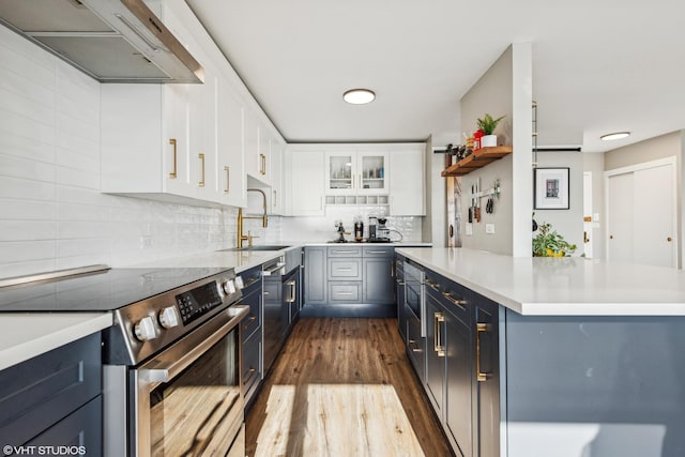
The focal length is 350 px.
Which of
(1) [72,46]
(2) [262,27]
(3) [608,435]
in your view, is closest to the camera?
(3) [608,435]

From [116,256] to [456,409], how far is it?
5.59 ft

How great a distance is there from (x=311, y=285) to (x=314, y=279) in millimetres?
70

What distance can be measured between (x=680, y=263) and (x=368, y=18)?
5399mm

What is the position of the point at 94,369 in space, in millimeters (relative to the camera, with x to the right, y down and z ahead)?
(-540, 308, 766)

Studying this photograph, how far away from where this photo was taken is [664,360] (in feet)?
3.25

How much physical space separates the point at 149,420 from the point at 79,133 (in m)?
1.26

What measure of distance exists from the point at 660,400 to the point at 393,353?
210cm

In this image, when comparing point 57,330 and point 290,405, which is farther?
point 290,405

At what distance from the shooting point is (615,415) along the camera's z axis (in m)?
1.01

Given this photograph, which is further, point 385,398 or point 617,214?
point 617,214

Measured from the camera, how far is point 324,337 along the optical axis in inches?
135

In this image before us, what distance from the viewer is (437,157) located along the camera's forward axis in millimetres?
4406

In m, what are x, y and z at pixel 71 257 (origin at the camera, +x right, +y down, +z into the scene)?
(-1.10, 0.12, 1.42)

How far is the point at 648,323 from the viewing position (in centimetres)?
100

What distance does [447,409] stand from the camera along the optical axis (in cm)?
162

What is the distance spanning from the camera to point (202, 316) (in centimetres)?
118

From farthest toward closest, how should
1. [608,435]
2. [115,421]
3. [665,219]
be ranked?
[665,219]
[608,435]
[115,421]

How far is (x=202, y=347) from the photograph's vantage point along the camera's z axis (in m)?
1.12

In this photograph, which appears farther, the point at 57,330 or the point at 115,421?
the point at 115,421

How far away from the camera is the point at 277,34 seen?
2143 millimetres

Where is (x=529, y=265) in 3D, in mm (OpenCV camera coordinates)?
(933, 187, 1756)

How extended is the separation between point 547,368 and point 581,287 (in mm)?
289
